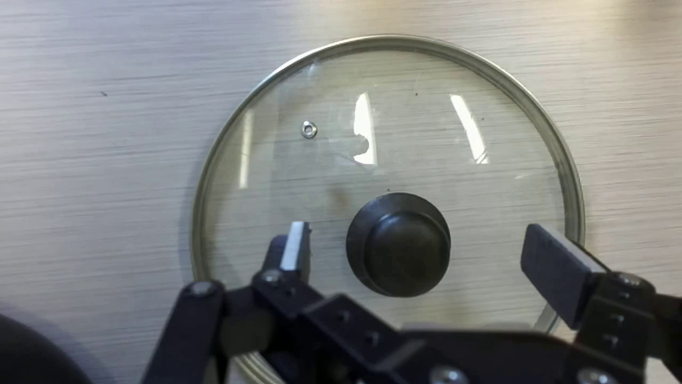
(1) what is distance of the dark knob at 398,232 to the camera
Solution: 21.6 centimeters
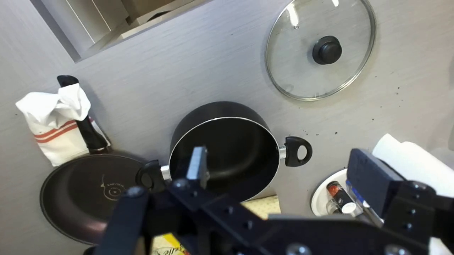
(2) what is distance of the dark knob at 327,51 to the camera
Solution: 54.6 centimeters
